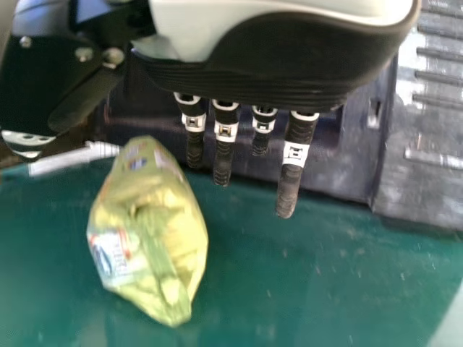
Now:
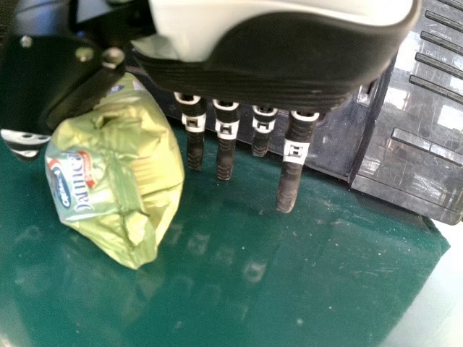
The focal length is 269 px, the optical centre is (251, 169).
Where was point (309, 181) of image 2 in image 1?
[331, 210]
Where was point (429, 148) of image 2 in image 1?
[442, 161]
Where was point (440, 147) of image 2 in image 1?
[453, 158]
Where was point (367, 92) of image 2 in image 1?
[376, 114]
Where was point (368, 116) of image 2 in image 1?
[380, 139]
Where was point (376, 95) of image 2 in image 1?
[384, 116]
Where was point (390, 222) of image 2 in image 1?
[414, 240]
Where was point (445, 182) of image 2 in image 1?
out of view
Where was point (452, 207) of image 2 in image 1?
out of view
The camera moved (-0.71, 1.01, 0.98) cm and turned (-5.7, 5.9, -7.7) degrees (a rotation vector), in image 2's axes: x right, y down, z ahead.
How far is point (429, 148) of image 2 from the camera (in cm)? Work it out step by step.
Same point in image 1: (442, 161)
Lens distortion: too large to triangulate
Depth ≈ 17.3 cm
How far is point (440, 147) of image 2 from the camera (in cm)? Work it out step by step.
Same point in image 1: (453, 158)
Lens distortion: too large to triangulate
Depth ≈ 16.9 cm
